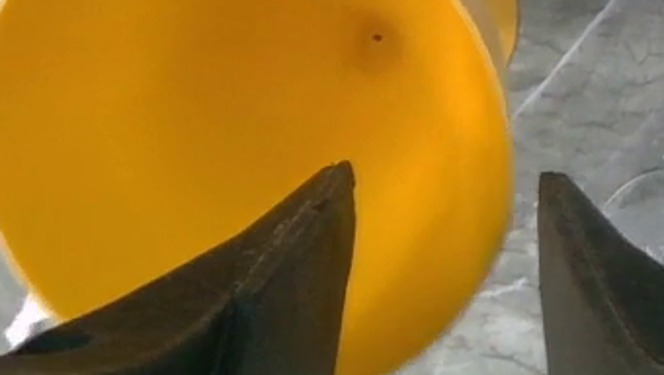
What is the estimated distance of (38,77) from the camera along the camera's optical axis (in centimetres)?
14.9

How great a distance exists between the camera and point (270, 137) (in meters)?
0.204

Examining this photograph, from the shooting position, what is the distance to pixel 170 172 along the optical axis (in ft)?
0.595

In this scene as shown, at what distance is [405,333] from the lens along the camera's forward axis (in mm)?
151

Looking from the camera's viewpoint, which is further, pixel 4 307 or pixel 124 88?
pixel 4 307

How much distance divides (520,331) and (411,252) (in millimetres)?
144

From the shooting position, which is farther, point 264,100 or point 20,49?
point 264,100

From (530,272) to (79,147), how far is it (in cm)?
18.2

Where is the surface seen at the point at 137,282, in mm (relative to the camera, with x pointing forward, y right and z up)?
(163, -34, -16)

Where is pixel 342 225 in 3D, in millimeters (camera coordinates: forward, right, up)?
(137, 2, -6)

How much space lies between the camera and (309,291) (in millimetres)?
113

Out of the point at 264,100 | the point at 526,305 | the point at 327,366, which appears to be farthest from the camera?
the point at 526,305

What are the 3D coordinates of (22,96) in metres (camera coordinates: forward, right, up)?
(0.147, -0.050, 0.015)

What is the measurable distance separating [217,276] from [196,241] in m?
0.082

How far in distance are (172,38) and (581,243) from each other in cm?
10.1

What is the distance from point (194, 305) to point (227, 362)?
0.039ft

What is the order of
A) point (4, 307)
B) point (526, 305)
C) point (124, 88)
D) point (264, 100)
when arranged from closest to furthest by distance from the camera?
point (124, 88)
point (264, 100)
point (526, 305)
point (4, 307)

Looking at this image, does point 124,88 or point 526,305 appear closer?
point 124,88

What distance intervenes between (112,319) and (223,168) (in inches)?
4.18

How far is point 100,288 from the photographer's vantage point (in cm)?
15.5

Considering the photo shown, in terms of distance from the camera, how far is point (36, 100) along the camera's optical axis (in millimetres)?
151

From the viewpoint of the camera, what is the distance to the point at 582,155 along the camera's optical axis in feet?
0.923

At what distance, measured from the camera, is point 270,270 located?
0.327 feet
